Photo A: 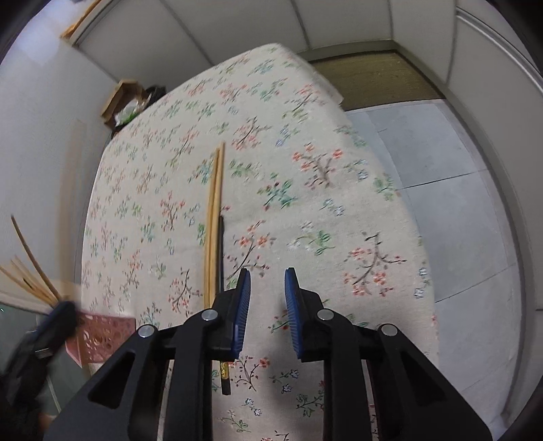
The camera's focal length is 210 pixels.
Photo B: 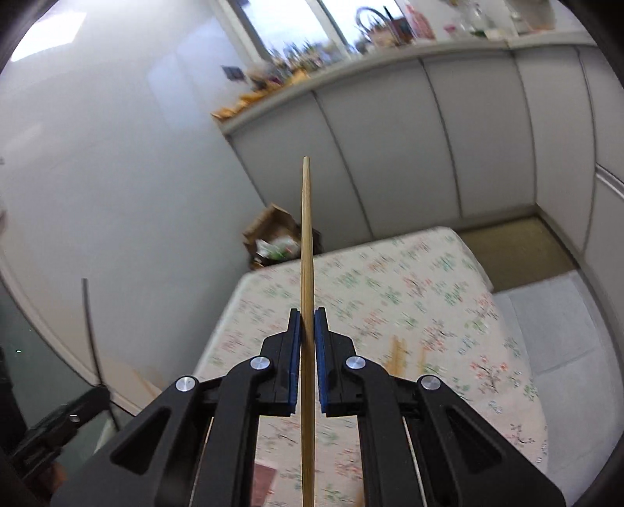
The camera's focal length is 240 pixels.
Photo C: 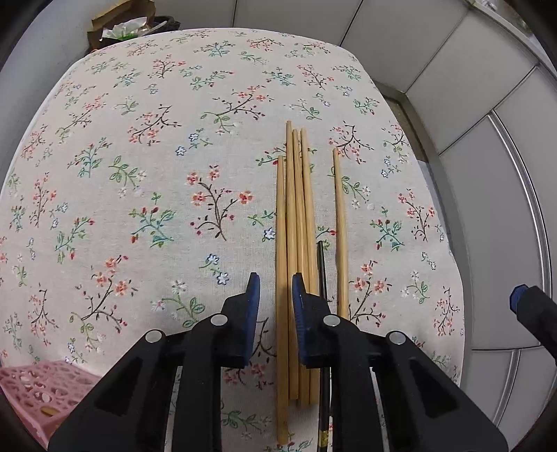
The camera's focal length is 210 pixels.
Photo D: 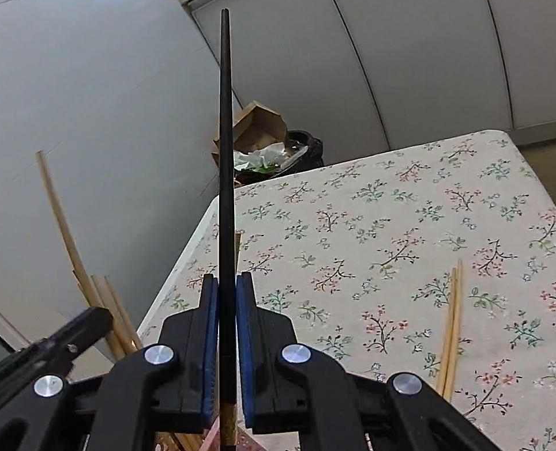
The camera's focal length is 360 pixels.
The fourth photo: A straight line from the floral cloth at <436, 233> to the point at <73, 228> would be 56.5 cm long.
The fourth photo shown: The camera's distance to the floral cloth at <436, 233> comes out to 42.2 cm.
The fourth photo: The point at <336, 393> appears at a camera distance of 6.9 cm.
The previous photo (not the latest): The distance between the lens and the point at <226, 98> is 19.0 cm.
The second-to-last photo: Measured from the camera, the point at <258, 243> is 15.4 cm away.
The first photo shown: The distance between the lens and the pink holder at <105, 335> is 18.1 cm.
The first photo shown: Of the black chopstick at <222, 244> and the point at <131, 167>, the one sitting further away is the point at <131, 167>.
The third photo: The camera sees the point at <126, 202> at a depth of 13.9 cm.
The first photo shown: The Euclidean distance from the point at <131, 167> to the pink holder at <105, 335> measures 32.3 cm.
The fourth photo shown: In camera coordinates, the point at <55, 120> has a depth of 51.7 cm.
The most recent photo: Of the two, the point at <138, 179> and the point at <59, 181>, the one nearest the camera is the point at <59, 181>.
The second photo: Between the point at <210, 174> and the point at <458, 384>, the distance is 90.0 cm.
